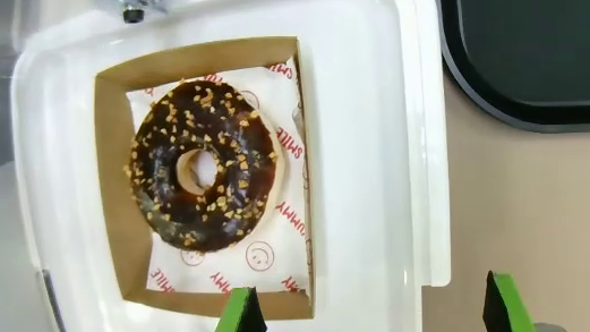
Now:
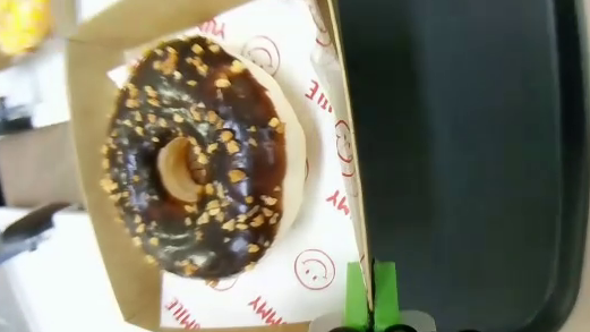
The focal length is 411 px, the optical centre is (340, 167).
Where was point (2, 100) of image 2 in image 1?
out of view
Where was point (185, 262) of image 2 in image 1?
moved
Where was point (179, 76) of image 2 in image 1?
moved
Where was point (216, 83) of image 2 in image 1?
moved
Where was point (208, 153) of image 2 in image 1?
moved
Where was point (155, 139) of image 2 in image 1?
moved
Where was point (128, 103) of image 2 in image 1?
moved
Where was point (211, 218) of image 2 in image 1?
moved
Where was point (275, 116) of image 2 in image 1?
moved
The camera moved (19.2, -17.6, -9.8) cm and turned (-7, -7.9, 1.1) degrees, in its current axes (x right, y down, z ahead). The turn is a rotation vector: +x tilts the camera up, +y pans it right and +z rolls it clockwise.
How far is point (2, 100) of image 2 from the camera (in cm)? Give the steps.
Same point in image 1: out of view, so can't triangulate
Depth ≈ 26.6 cm
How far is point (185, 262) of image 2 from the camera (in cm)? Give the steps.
Same point in image 1: it moved, so can't triangulate
Depth ≈ 13.3 cm
